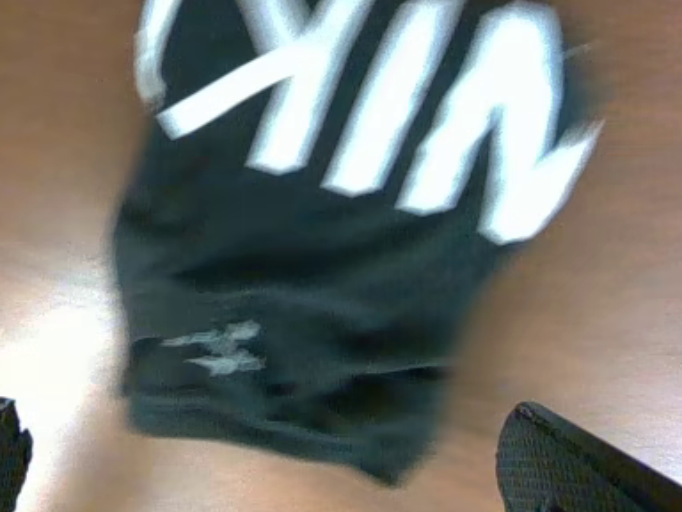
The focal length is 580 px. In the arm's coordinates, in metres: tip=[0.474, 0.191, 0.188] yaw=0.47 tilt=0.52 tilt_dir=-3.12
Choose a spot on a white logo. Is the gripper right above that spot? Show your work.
White logo: pixel (501, 104)
Where the gripper would land: (448, 227)
Offset right in the image ≈ 0.017 m
Offset up in the image ≈ 0.052 m
Image right, in the arm's axes = (cos(yaw), sin(yaw)) = (cos(0.47), sin(0.47)) = (0.892, 0.453)
Image up, in the arm's axes = (-sin(yaw), cos(yaw)) = (-0.453, 0.892)
Move = offset right × image right + offset up × image up = 0.017 × (0.892, 0.453) + 0.052 × (-0.453, 0.892) = (-0.008, 0.054) m
Target = tip + move = (0.474, 0.191) + (-0.008, 0.054) = (0.466, 0.245) m
Length of the move = √((-0.008)² + 0.054²) = 0.055 m
Lined up (within 0.02 m)? 0.055 ≥ 0.02, so no
